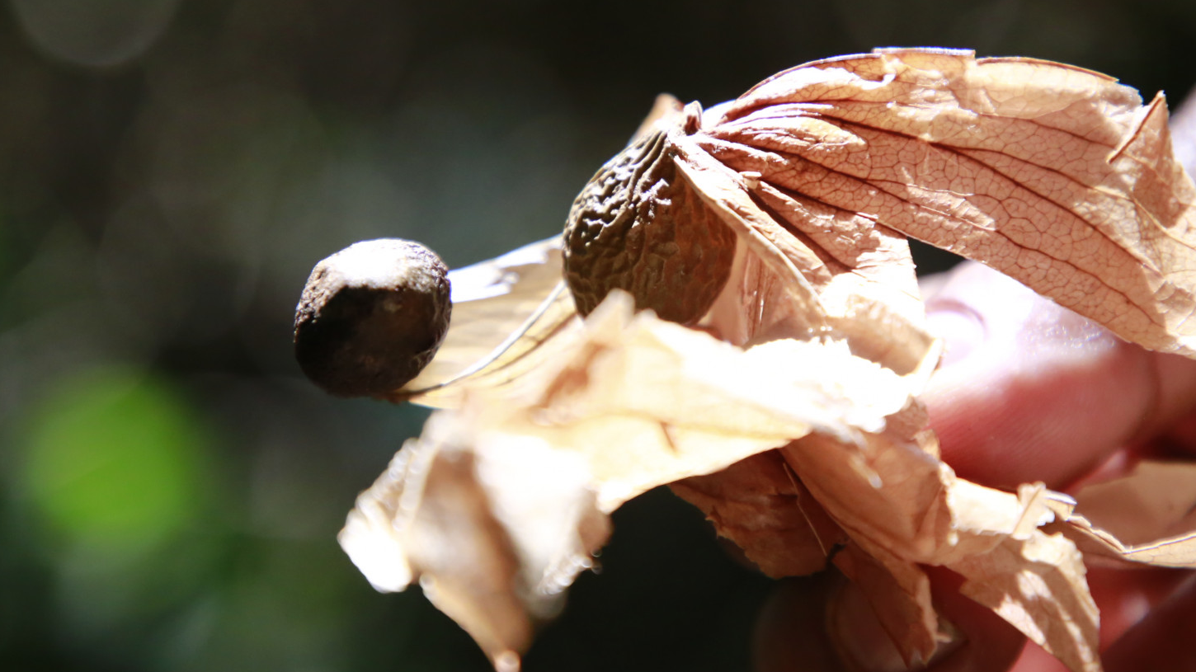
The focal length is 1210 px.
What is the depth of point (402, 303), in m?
0.09
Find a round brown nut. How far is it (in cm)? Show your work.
Pixel: (647, 237)
Edge pixels: (597, 172), (703, 314)
Span in pixels = sqrt((703 - 597)^2 + (314 - 172)^2) = 177 px
Physical span ≈ 1.5 cm
Depth = focal length * physical span / span in pixels = 1210 * 1.5 / 177 = 10.3 cm
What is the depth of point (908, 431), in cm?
8.9
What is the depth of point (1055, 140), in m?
0.10
